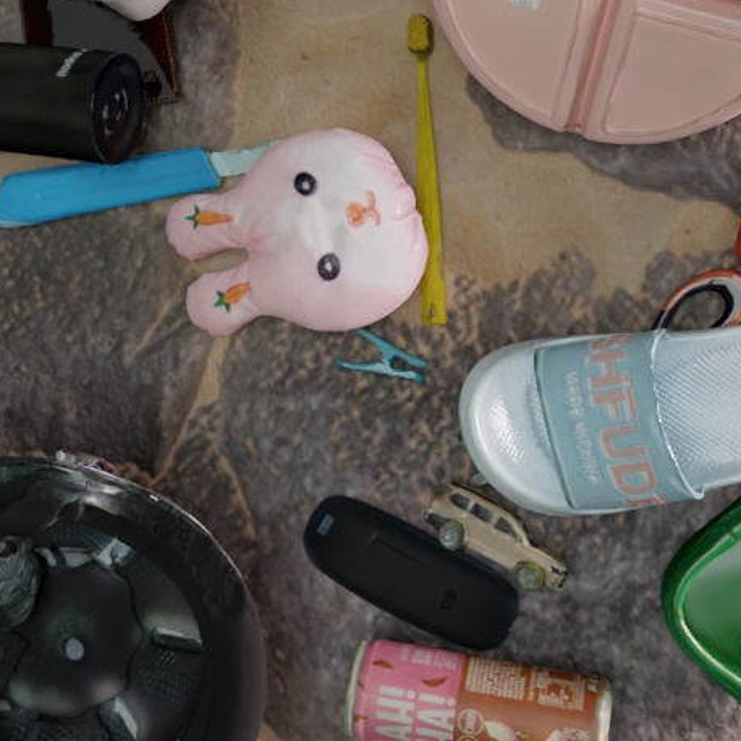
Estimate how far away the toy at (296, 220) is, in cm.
89.0
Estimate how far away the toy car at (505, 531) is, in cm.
86.1
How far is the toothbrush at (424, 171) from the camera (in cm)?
89.8
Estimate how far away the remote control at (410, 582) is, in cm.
87.5
